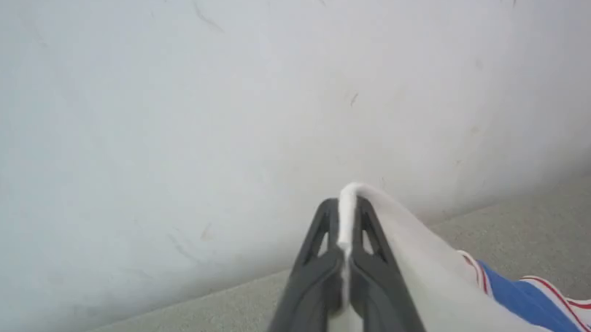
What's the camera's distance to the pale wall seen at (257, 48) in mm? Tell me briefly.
I'd say 327 mm.
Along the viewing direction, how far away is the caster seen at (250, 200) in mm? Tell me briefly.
I can't find the caster in this picture.
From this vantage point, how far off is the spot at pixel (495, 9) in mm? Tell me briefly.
320 mm or so.
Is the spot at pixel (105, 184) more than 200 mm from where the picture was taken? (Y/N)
Y.
